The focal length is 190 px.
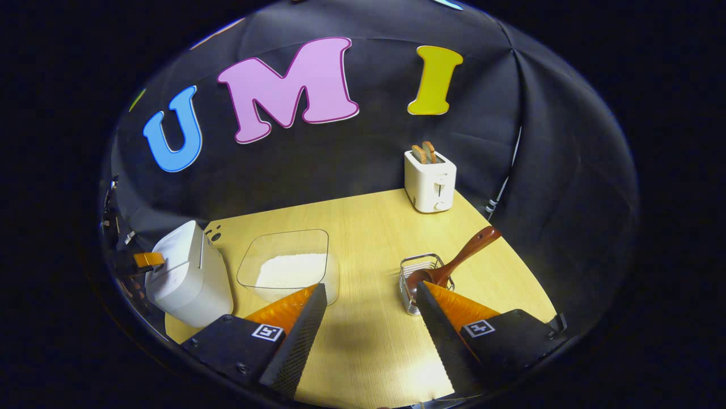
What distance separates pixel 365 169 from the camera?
2.018 ft

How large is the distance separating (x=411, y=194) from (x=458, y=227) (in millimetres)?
205

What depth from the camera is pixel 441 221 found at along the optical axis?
515 millimetres

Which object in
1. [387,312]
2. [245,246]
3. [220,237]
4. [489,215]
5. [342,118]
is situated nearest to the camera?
[387,312]

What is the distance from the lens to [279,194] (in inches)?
24.47

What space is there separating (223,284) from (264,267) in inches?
4.93

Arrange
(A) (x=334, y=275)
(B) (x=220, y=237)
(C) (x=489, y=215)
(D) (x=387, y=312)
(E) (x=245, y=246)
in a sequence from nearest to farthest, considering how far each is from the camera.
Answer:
(D) (x=387, y=312) → (A) (x=334, y=275) → (E) (x=245, y=246) → (B) (x=220, y=237) → (C) (x=489, y=215)

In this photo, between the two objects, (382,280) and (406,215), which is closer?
(382,280)

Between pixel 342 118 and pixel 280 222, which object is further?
pixel 280 222

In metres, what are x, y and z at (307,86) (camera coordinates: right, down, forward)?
(-0.136, -0.344, 0.334)

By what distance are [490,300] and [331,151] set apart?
616mm

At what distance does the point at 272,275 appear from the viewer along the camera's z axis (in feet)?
1.217

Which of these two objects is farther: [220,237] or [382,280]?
[220,237]

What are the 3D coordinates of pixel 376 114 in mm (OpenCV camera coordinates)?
(39, -312, 460)

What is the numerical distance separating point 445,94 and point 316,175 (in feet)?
1.751

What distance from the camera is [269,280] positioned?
1.156 ft

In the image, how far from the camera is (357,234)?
52.2 centimetres

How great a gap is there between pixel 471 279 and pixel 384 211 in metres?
0.362

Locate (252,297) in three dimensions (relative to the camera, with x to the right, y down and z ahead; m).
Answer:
(-0.281, 0.251, 0.352)

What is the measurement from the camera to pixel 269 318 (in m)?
0.082

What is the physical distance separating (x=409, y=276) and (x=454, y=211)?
0.346 metres

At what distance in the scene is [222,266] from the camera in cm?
35.7

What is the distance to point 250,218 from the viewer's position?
25.98 inches
